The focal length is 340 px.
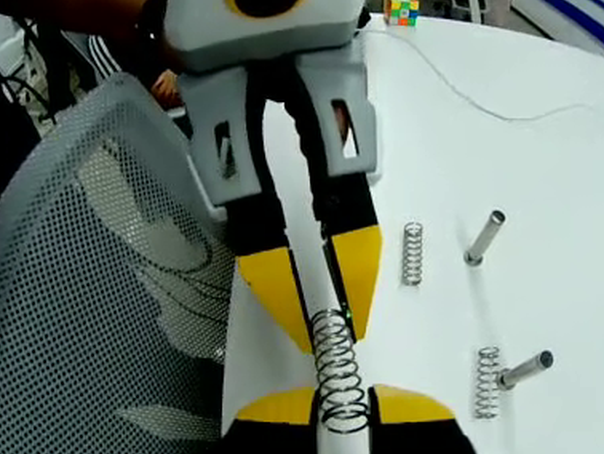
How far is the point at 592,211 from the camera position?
0.874ft

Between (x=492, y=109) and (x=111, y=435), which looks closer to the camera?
(x=111, y=435)

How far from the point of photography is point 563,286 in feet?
0.738

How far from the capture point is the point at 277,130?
14.60 inches

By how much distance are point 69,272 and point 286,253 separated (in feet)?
0.483

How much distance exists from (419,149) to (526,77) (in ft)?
1.031

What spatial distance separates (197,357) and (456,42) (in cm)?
63.3

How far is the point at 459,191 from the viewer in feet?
0.976

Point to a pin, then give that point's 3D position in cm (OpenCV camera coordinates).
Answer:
(484, 237), at (13.5, 0.8, 22.3)

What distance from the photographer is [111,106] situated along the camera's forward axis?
0.198 metres

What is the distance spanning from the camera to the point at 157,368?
21.8cm

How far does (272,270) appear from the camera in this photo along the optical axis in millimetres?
130

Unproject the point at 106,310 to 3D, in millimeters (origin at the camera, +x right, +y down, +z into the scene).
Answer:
(-132, 55, 194)

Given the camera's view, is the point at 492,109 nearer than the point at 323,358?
No

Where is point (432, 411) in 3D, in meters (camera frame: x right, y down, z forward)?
(0.034, 0.051, 0.077)

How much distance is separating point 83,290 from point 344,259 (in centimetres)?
16.6

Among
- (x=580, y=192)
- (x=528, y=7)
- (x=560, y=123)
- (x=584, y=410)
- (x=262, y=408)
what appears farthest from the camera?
(x=528, y=7)

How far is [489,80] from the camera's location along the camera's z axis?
0.423 meters
